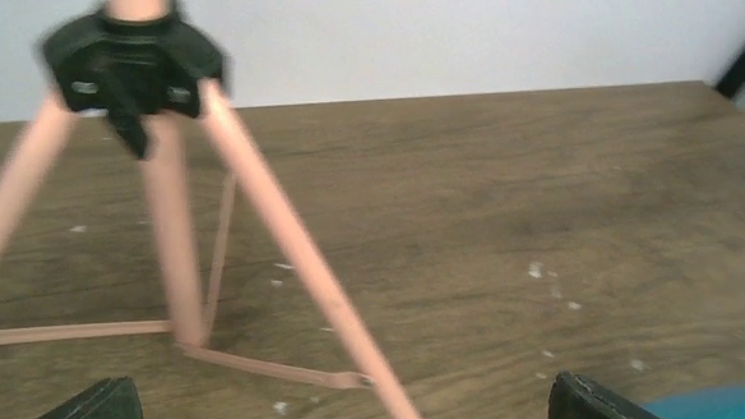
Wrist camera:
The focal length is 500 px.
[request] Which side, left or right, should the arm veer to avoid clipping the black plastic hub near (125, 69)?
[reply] Right
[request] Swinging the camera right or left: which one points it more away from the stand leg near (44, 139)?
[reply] Right
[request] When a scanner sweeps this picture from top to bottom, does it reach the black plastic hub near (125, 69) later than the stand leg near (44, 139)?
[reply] No
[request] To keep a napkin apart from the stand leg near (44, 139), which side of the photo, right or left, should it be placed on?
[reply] Right
